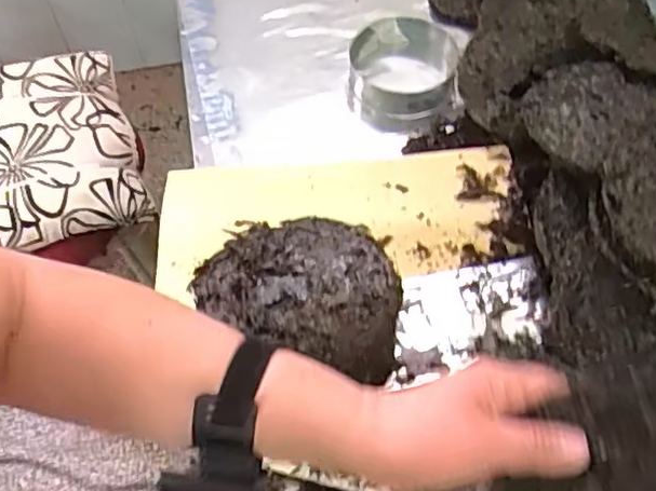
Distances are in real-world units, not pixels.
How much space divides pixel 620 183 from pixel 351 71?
49.4 cm

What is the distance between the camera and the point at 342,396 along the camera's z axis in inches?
14.95

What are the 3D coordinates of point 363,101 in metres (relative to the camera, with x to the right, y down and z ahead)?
(0.054, -0.218, 1.018)

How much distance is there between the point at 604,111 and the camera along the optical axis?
786mm

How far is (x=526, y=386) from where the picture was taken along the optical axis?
0.389 m

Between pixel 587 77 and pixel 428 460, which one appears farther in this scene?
pixel 587 77

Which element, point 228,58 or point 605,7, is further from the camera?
point 228,58

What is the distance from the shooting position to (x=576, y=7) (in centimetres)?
95.8

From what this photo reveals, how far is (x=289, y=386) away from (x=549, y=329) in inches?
18.29

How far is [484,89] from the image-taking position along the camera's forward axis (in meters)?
0.942

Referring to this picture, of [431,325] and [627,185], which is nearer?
[627,185]

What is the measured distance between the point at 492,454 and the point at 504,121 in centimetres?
63.2

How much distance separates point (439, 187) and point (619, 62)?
26.5 centimetres

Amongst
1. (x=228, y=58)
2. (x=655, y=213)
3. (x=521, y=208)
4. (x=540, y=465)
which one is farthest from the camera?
(x=228, y=58)

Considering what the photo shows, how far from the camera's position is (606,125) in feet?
2.523

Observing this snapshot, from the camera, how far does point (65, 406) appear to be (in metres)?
0.386

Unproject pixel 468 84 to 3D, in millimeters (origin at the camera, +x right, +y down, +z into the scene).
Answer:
(200, -229, 953)

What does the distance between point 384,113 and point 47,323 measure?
2.401ft

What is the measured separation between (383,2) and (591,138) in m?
0.546

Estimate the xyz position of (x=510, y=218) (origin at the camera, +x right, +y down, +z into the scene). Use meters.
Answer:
(0.235, -0.035, 0.861)

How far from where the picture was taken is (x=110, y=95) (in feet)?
4.064

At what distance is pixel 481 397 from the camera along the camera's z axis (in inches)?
14.99

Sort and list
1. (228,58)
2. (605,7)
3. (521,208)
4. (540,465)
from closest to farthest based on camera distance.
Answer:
1. (540,465)
2. (521,208)
3. (605,7)
4. (228,58)
